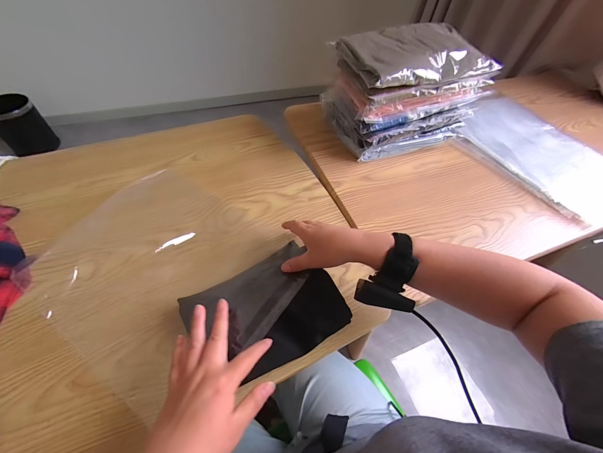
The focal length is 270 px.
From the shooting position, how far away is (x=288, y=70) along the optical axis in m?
1.562

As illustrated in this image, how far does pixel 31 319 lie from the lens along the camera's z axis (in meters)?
0.360

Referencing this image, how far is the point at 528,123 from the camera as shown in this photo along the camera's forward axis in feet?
2.477

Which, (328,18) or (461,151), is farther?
(328,18)

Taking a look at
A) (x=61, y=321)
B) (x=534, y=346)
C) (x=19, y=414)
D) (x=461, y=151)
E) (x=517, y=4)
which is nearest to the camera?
(x=534, y=346)

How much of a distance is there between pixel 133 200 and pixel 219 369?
14.71 inches

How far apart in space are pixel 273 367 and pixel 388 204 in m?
0.365

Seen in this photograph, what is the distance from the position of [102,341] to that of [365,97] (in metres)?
0.567

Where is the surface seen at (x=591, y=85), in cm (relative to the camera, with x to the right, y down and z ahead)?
(100.6, -48.8, 92.3)

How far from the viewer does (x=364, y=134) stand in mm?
546

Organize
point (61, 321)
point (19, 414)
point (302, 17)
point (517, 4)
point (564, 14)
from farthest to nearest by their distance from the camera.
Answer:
point (302, 17)
point (517, 4)
point (564, 14)
point (61, 321)
point (19, 414)

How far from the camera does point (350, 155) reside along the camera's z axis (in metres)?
0.611

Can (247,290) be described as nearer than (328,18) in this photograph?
Yes

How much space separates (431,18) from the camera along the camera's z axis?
1354mm

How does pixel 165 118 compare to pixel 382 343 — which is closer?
pixel 382 343

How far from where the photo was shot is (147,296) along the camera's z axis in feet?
1.267

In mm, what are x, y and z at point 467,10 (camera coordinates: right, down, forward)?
(743, -964, 1188)

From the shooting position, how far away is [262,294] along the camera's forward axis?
375 millimetres

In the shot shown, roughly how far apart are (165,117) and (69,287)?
2.123 meters

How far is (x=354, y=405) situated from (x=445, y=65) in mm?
655

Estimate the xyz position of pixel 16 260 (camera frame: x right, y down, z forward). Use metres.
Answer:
(-0.432, 0.052, 0.404)

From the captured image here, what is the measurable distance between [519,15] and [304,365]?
4.895 ft

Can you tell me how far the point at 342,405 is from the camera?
1.616 feet
